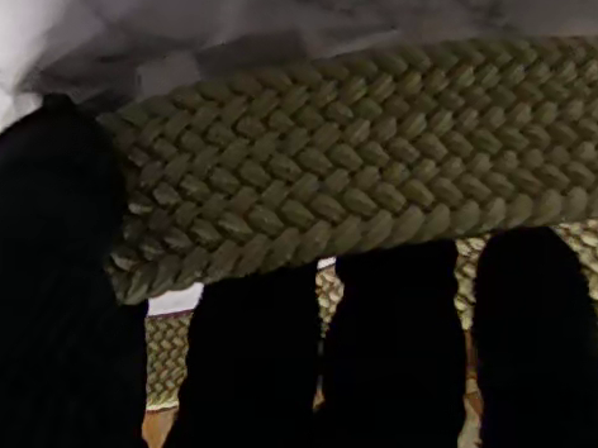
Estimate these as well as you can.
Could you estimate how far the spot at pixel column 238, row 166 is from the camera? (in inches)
3.6 inches

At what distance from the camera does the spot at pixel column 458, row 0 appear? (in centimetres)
11.2 centimetres

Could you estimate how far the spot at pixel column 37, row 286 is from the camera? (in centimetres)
6.4 centimetres

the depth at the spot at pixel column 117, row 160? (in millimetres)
91 millimetres

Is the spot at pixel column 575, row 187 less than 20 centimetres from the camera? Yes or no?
yes

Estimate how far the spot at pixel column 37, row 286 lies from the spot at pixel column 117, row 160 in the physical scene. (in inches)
1.2 inches

